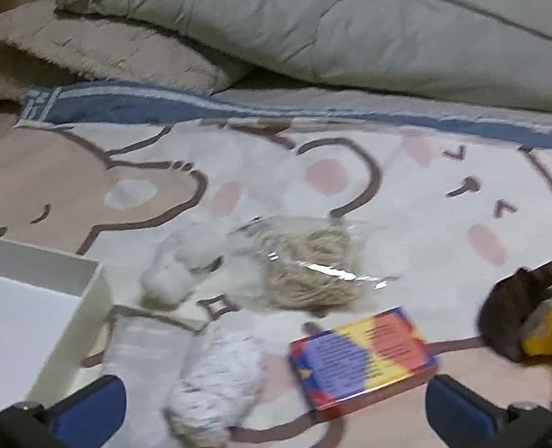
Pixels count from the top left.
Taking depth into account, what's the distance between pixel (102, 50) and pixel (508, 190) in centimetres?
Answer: 56.7cm.
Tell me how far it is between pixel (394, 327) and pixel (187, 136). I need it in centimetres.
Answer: 35.2cm.
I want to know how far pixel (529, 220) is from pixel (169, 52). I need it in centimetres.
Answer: 53.4cm.
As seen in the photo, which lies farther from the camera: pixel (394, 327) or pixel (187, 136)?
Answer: Pixel (187, 136).
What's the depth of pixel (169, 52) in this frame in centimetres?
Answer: 65.6cm.
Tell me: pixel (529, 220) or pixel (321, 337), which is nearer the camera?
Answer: Pixel (321, 337).
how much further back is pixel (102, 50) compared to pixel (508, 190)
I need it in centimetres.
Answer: 19.0cm.
